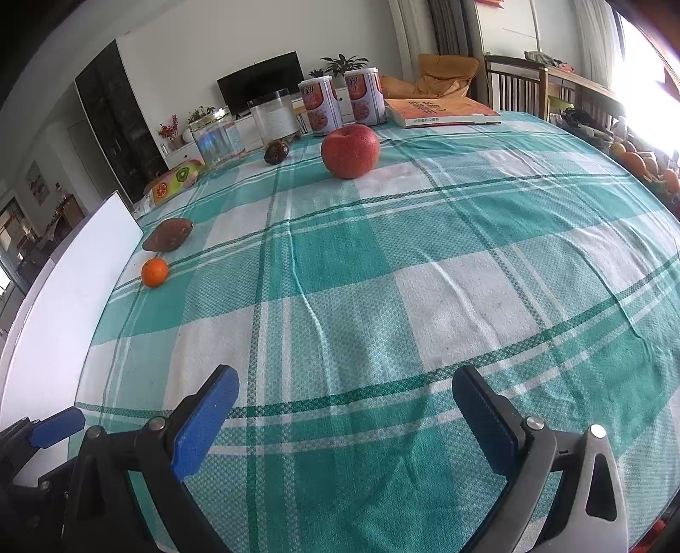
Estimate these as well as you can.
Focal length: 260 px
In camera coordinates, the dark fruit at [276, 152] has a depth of 0.364 meters.
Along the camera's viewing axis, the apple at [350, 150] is 0.250 meters out.
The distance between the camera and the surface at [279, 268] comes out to 0.202 meters.
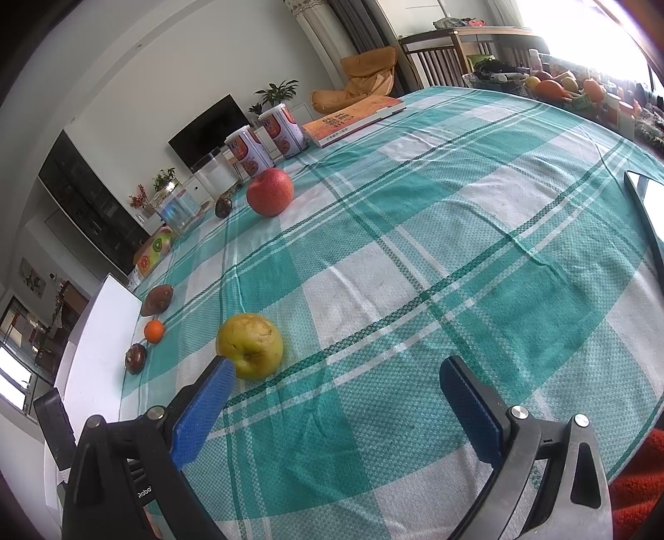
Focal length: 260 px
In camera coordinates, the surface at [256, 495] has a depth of 0.120 meters.
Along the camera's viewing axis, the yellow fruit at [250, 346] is 0.158 meters out.
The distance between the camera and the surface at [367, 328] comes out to 0.171 meters.
